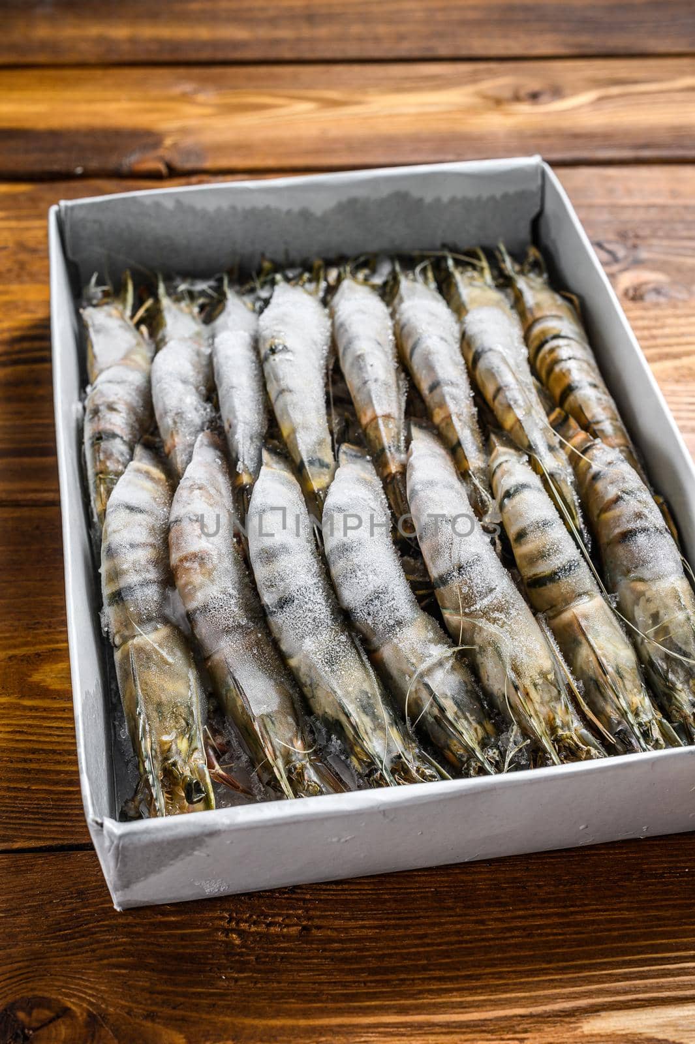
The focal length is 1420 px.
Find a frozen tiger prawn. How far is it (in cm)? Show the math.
Pixel: (151, 644)
Edges: (136, 450), (173, 813)
Size in the image = √((173 − 136)² + (813 − 450)²) = 365 px
Actual size ≈ 11.4 cm
Distance = focal length × actual size / size in the image = 1420 × 11.4 / 365 = 44.4 cm
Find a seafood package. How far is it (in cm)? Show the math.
Pixel: (374, 532)
Edges: (85, 415), (691, 662)
Size in the image = √((691 − 85)² + (662 − 415)²) = 654 px
Actual size ≈ 21.3 cm
Distance = focal length × actual size / size in the image = 1420 × 21.3 / 654 = 46.2 cm
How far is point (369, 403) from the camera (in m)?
0.506
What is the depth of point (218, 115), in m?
0.669
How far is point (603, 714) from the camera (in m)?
0.442
